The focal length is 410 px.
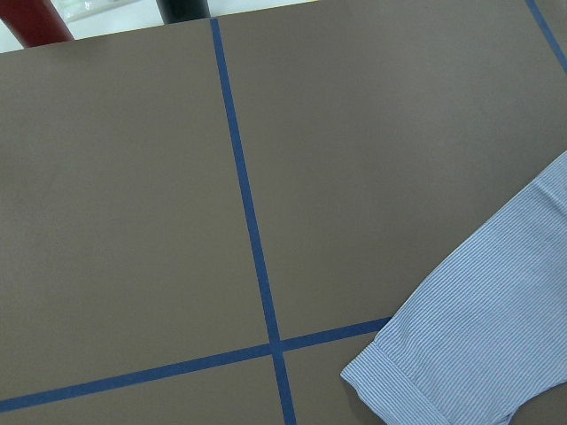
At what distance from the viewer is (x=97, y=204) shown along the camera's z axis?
42.0 centimetres

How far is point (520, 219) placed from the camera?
0.414 metres

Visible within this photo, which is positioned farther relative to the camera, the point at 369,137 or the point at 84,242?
the point at 369,137

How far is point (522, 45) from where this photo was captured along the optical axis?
1.620 ft

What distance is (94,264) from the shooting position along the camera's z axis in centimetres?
39.9

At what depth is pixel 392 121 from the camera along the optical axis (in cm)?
45.5

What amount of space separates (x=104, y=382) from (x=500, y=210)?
0.411 m

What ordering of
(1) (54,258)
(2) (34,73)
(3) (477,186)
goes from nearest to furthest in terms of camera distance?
1. (1) (54,258)
2. (3) (477,186)
3. (2) (34,73)

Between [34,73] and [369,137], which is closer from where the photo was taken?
[369,137]

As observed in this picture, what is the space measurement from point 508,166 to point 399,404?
0.269m

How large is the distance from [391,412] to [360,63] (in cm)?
37.0

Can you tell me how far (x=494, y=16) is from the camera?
510 millimetres

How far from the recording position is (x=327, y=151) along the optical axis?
442 millimetres

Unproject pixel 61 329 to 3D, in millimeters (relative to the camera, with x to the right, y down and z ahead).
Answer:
(-204, 105, 377)

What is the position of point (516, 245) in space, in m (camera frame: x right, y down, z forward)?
(0.229, 0.030, 0.405)

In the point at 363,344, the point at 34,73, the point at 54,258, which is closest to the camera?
the point at 363,344

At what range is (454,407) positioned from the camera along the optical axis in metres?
0.346

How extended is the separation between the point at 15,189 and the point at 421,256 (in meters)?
0.419

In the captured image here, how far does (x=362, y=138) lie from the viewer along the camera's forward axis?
0.448 m

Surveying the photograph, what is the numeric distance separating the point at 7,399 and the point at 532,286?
487 millimetres

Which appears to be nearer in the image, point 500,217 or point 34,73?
point 500,217

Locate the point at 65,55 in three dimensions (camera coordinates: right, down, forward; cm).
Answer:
(-25.9, -18.9, 48.7)

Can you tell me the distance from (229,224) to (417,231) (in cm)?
18.8
